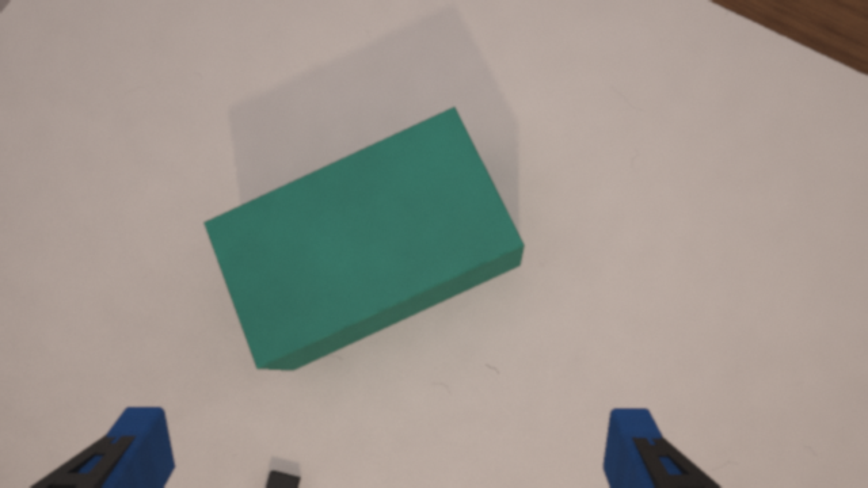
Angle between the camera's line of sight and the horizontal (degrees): 76
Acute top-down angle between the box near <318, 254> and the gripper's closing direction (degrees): 24
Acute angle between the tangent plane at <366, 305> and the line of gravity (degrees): 90
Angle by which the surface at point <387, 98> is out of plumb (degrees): 90
